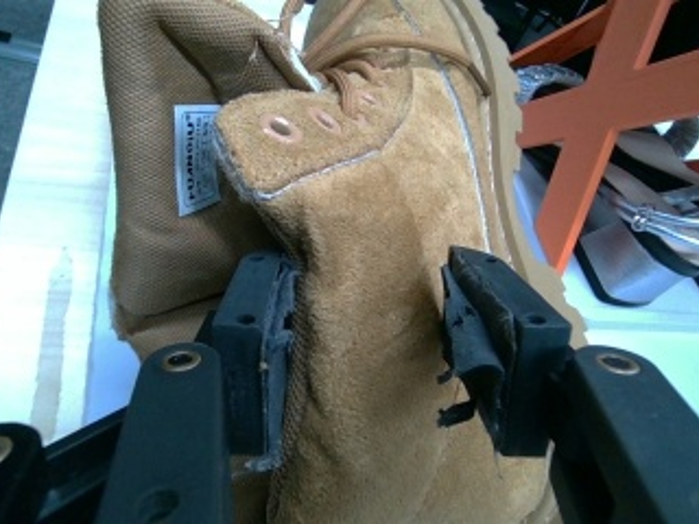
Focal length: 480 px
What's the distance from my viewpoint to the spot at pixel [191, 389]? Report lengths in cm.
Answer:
Its depth is about 6.2 cm.
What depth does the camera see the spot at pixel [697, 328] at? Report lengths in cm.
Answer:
Its depth is about 34.9 cm.
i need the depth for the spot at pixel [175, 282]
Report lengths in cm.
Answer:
About 11.9 cm.
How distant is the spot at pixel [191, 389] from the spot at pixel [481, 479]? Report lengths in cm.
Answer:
My estimate is 10.3 cm.
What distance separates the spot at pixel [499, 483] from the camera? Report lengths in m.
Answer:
Roughly 0.139 m from the viewpoint.
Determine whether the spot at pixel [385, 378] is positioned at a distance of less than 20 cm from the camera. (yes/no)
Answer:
Yes
